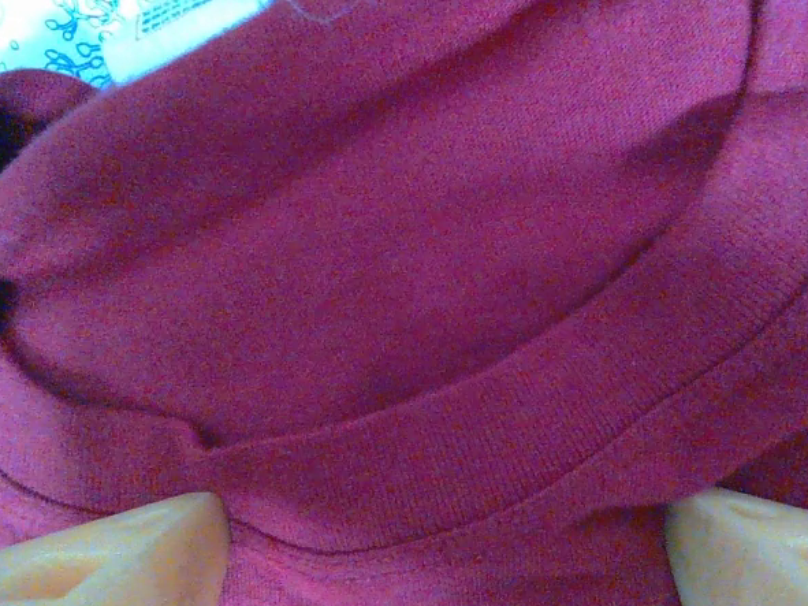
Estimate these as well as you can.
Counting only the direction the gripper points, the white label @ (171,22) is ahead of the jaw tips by 2.9 inches.
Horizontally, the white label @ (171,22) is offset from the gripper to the left.
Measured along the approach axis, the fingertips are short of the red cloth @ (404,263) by 1.2 inches.
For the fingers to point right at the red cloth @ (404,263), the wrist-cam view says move up.
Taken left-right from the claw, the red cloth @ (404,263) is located 0.3 inches to the left.
